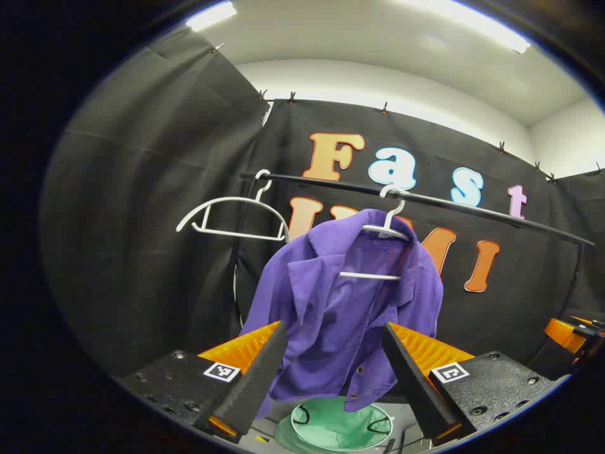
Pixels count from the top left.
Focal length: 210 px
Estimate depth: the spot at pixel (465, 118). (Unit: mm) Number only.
757
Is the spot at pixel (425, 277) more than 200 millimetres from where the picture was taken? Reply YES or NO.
YES.
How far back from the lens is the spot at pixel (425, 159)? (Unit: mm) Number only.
768
